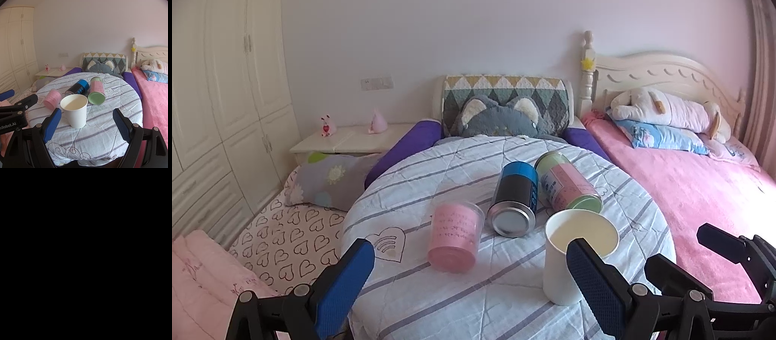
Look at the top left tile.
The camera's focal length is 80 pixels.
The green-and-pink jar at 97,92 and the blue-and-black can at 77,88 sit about 85 mm from each other.
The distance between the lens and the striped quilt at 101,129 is 200 mm.
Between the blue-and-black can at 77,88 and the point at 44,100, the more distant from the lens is the blue-and-black can at 77,88.
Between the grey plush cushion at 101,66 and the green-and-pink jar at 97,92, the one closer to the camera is the green-and-pink jar.
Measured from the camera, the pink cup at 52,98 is 280 mm away.
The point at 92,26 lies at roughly 1076 mm from the camera.
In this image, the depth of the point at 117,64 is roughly 1035 mm.
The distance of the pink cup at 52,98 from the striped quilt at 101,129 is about 200 mm.
